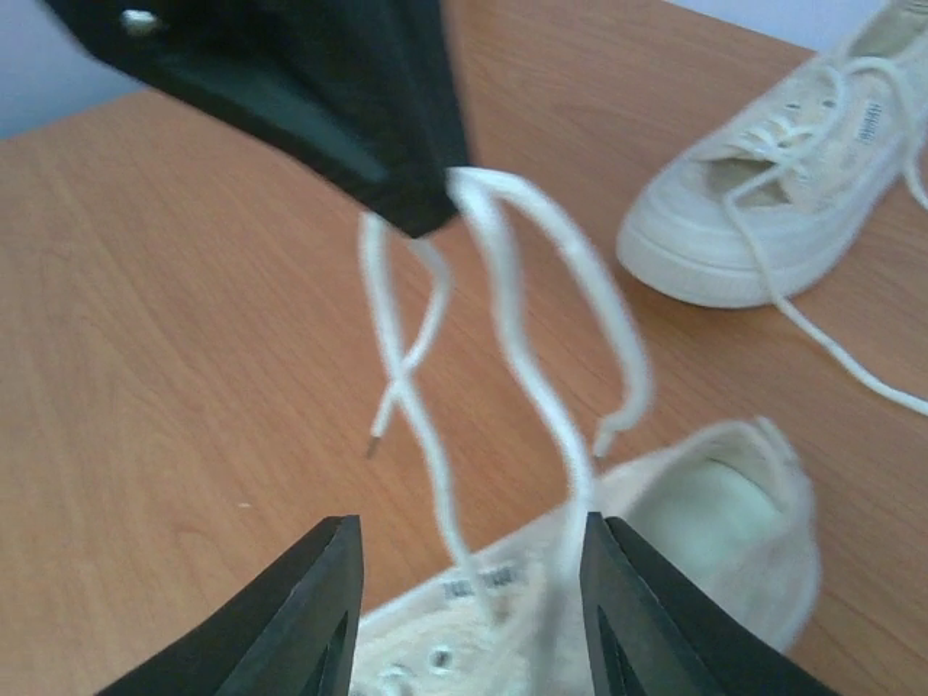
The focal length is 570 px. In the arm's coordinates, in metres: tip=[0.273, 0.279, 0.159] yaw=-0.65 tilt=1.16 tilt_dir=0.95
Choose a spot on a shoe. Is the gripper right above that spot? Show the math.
Shoe: at (719, 500)
Going straight down, the gripper lands at: (491, 664)
Error right in the image ~ 0.072 m
Error up in the image ~ 0.044 m
Image right, in the arm's axes = (cos(yaw), sin(yaw)) = (cos(-0.65), sin(-0.65)) = (0.796, -0.605)
Image up, in the arm's axes = (-sin(yaw), cos(yaw)) = (0.605, 0.796)
Move = error right * image right + error up * image up = 0.072 * (0.796, -0.605) + 0.044 * (0.605, 0.796) = (0.084, -0.009) m
New position = tip + move = (0.273, 0.279) + (0.084, -0.009) = (0.357, 0.270) m
Distance to move = sqrt(0.084**2 + (-0.009)**2) = 0.084 m
Lined up (within 0.02 m)? 0.084 >= 0.02, so no
